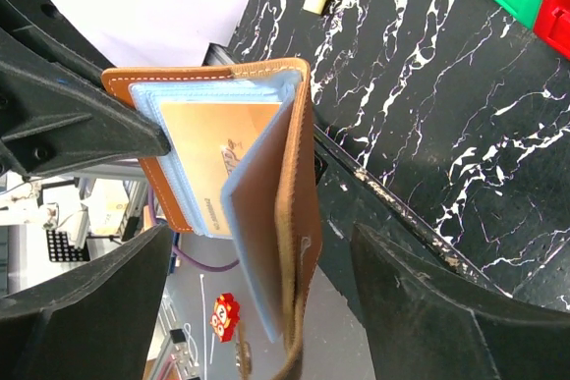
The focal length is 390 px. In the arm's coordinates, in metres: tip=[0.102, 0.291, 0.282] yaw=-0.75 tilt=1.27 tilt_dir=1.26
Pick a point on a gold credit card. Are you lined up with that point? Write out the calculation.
Gold credit card: at (211, 135)
Where the gripper would land if lowered vertically: (533, 242)
Error right in the image ~ -0.014 m
Error up in the image ~ 0.040 m
Image right, in the arm's axes = (cos(yaw), sin(yaw)) = (cos(-0.75), sin(-0.75)) = (0.732, -0.682)
Image up, in the arm's axes = (-sin(yaw), cos(yaw)) = (0.682, 0.732)
Move = error right * image right + error up * image up = -0.014 * (0.732, -0.682) + 0.040 * (0.682, 0.732) = (0.017, 0.039) m
Goal = tip + move = (0.102, 0.291) + (0.017, 0.039) = (0.119, 0.330) m
Length of the move = sqrt(0.017**2 + 0.039**2) = 0.043 m
Lined up (within 0.02 m)? 0.043 >= 0.02, so no
